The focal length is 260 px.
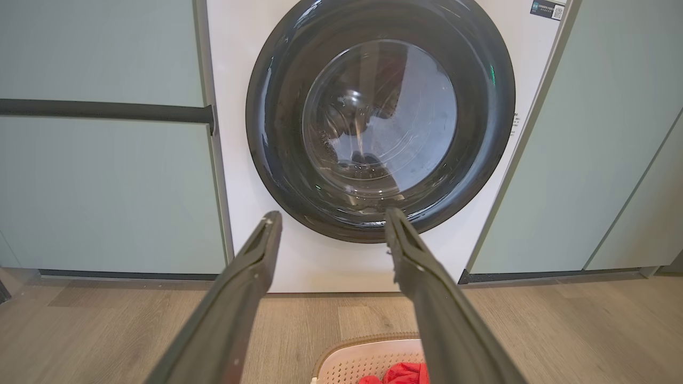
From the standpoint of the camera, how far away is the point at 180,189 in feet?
1.715

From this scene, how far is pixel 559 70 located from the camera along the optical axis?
49.8 cm

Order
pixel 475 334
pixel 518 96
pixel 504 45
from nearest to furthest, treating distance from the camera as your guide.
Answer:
1. pixel 475 334
2. pixel 504 45
3. pixel 518 96

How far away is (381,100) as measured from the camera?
1.619ft

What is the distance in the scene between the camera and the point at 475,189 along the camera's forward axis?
0.534 m

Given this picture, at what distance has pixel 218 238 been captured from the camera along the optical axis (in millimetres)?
591

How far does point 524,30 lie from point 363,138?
341 mm

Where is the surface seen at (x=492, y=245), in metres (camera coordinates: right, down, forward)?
(0.407, 0.164, 0.695)

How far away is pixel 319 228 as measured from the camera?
550mm

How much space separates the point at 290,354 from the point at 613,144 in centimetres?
89.9

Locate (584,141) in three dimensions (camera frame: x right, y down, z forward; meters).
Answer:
(0.559, -0.098, 0.582)

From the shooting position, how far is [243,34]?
40.5cm

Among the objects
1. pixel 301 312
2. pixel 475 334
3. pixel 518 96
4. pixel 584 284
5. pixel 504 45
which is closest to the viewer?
pixel 475 334

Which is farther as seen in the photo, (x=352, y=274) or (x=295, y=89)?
(x=352, y=274)

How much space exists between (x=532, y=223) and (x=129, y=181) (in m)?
0.943

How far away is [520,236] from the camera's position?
69.3 centimetres

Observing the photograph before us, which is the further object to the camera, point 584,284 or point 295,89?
point 584,284

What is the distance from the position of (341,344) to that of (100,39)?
63.2 cm

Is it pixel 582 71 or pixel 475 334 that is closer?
pixel 475 334

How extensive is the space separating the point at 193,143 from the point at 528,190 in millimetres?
744

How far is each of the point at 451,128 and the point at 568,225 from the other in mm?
504

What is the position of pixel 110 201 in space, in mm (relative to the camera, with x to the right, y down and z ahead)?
(-470, 35, 522)

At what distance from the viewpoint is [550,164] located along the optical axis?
596mm
